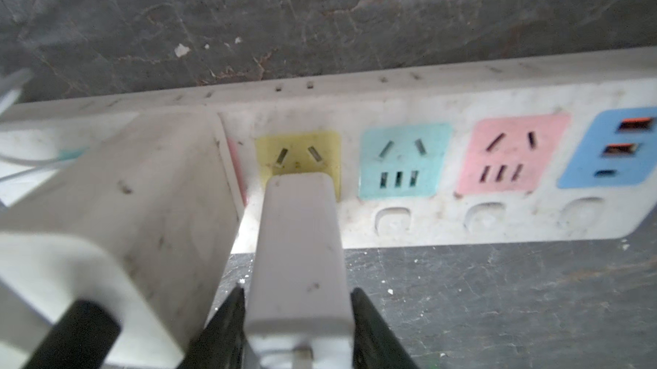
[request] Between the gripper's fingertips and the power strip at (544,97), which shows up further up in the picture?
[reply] The power strip at (544,97)
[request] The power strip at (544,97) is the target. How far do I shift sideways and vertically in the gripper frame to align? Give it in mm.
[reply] Right 85mm, up 67mm
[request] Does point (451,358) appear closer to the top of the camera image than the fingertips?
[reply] No
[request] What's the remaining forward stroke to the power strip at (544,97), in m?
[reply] About 0.024m
